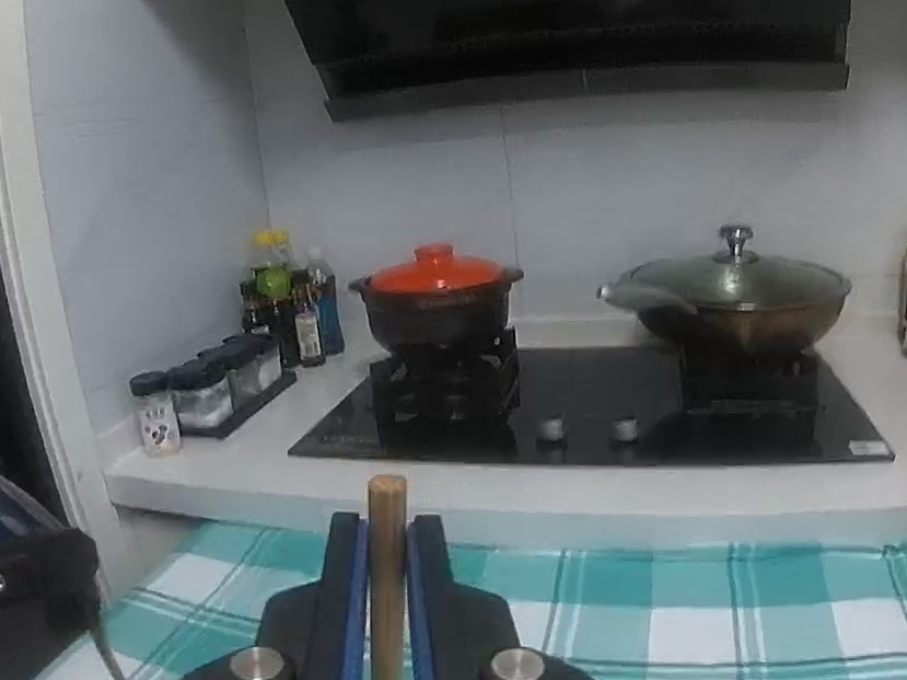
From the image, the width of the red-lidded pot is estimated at twenty centimetres.
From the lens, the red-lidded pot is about eighty-seven centimetres away.
